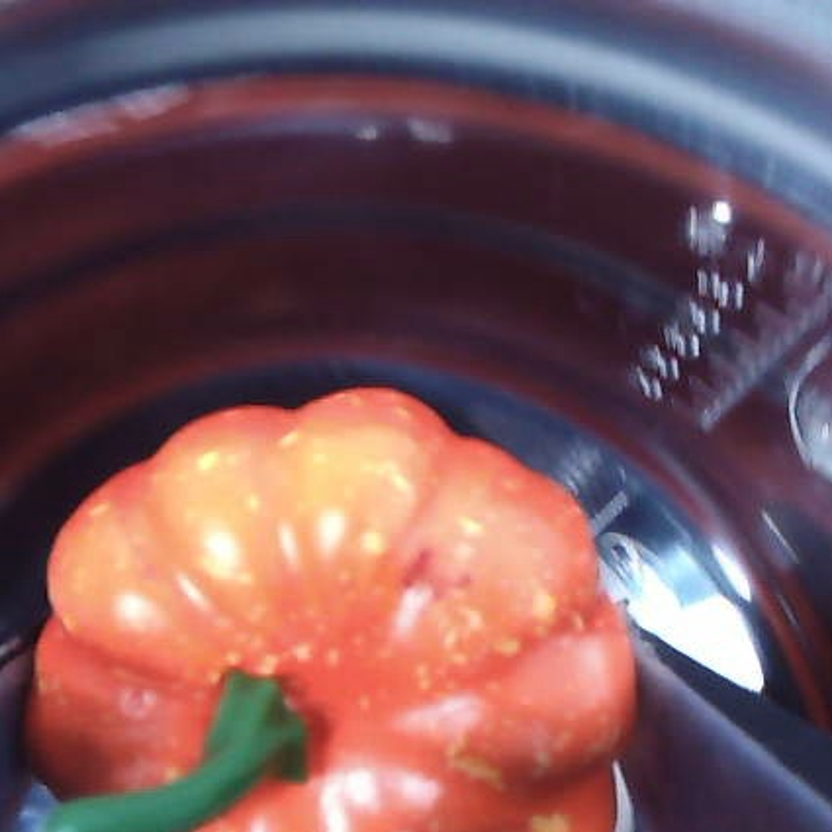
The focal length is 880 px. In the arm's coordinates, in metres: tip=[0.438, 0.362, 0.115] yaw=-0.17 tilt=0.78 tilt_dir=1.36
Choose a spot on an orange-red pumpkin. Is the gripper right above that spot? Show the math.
Orange-red pumpkin: pixel (333, 648)
Where the gripper would land: (327, 637)
Gap right in the picture ≈ -0.001 m
Gap up in the picture ≈ -0.008 m
Picture right, in the arm's axes = (cos(yaw), sin(yaw)) = (cos(-0.17), sin(-0.17)) = (0.986, -0.169)
Picture up, in the arm's axes = (-sin(yaw), cos(yaw)) = (0.169, 0.986)
Move = gap right × picture right + gap up × picture up = -0.001 × (0.986, -0.169) + (-0.008) × (0.169, 0.986) = (-0.002, -0.008) m
Target = tip + move = (0.438, 0.362) + (-0.002, -0.008) = (0.436, 0.354) m
Distance to move = √((-0.002)² + (-0.008)²) = 0.008 m
Lined up (within 0.02 m)? 0.008 < 0.02, so yes
